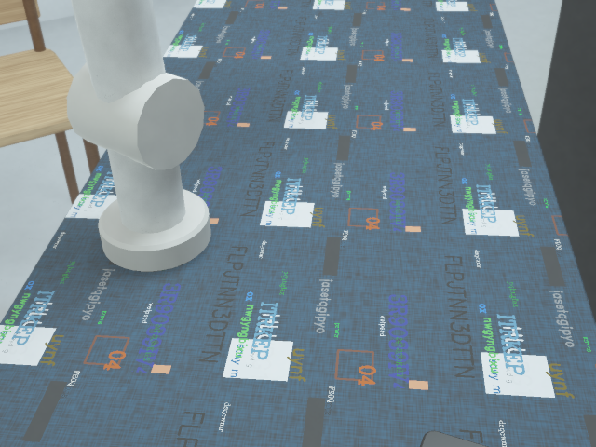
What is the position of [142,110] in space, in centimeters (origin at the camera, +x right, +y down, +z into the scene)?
(-14.2, -10.3, 68.3)

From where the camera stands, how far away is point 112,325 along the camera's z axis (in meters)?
0.729

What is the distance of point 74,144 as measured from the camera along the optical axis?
241.2 centimetres

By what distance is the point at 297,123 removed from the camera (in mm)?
1053

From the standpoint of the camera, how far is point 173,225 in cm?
79.9

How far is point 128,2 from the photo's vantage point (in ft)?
2.127

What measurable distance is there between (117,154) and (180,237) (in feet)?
0.356

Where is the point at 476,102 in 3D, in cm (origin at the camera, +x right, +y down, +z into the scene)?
(25.9, -17.5, 109.0)

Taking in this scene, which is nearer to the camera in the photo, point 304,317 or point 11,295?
point 304,317

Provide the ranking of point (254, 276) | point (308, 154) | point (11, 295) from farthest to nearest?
1. point (11, 295)
2. point (308, 154)
3. point (254, 276)

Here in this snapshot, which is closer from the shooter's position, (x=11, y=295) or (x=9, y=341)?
(x=9, y=341)

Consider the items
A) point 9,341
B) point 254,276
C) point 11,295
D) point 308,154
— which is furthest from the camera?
point 11,295

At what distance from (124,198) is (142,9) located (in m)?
0.201

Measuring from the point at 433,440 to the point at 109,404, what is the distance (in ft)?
0.906

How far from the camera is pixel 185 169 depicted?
3.147 feet

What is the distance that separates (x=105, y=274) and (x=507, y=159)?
51.9 centimetres

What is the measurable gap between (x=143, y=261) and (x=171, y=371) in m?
0.146

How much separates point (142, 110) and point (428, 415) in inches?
14.50

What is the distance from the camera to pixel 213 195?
2.988 ft

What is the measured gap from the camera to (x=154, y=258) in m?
0.780

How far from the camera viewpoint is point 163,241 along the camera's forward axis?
2.555ft

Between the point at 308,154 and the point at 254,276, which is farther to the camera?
the point at 308,154

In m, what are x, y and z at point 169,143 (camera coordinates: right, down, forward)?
(-0.125, -0.077, 0.727)
